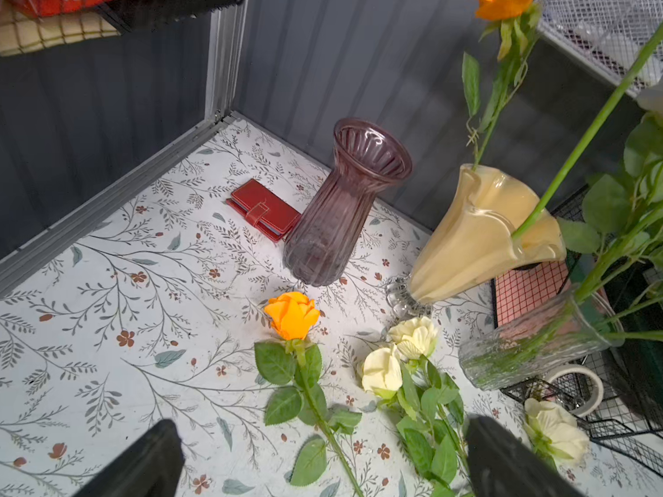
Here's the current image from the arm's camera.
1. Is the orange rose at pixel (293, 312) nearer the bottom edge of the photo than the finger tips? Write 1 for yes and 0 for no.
0.
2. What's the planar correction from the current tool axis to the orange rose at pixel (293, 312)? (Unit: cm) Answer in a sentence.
The alignment correction needed for the orange rose at pixel (293, 312) in gripper coordinates is 3.4 cm to the left and 13.0 cm down.
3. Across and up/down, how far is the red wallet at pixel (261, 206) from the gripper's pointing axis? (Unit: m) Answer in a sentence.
In the end effector's frame, pointing the fingers straight at the red wallet at pixel (261, 206) calls for a shift of 0.096 m to the left and 0.053 m down.
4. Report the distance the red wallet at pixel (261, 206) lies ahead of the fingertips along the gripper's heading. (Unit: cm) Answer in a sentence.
The approach-axis offset between the TCP and the red wallet at pixel (261, 206) is 40.5 cm.
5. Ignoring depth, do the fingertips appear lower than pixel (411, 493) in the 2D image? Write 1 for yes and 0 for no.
0.
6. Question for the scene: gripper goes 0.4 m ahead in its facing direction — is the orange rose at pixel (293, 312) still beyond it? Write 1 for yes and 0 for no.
0
